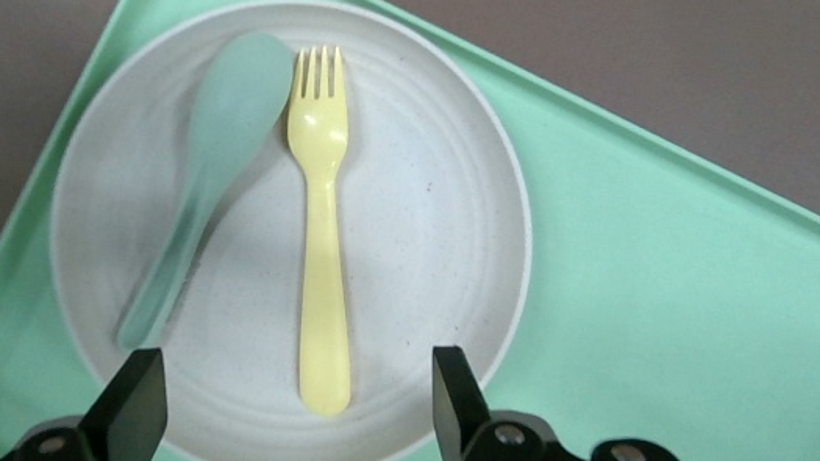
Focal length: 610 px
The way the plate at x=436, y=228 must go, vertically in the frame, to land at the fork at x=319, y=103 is up.
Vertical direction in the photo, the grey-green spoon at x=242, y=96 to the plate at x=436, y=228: down.
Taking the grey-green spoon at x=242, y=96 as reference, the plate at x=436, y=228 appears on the right side in the photo.
